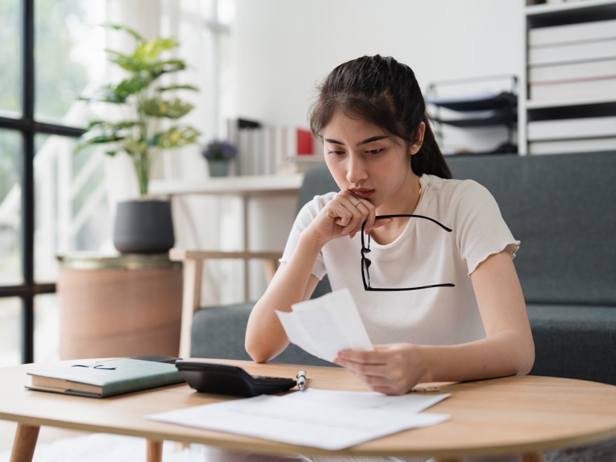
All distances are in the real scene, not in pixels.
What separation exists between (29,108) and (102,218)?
0.68 meters

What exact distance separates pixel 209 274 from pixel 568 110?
1865mm

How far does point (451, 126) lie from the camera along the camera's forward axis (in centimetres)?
308

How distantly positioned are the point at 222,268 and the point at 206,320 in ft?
5.23

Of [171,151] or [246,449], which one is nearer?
[246,449]

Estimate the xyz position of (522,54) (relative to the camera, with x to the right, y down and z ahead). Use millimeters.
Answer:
(815, -669, 2656)

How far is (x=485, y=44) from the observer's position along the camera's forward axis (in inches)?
121

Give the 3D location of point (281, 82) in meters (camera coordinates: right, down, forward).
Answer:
(-0.14, -0.77, 3.64)

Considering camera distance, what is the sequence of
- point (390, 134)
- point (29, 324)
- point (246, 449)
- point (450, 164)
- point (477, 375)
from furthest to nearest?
point (29, 324)
point (450, 164)
point (390, 134)
point (477, 375)
point (246, 449)

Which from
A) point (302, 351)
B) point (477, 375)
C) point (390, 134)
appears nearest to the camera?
point (477, 375)

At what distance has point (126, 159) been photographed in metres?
3.14

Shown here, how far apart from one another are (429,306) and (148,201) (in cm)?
173

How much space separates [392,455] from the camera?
0.61 metres

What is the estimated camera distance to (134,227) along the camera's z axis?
8.91 ft

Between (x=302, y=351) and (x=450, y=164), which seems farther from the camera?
(x=450, y=164)

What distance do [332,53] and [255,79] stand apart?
0.47 m

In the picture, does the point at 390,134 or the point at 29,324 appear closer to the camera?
the point at 390,134

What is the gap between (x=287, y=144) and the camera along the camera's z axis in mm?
3344

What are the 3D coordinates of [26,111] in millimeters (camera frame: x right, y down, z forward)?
(-1194, -508, 2967)

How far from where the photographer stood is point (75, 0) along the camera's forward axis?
10.5ft

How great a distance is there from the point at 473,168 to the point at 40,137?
1.91m

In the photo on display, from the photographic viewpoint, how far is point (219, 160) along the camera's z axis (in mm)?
3332

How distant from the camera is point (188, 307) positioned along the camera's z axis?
89.7 inches
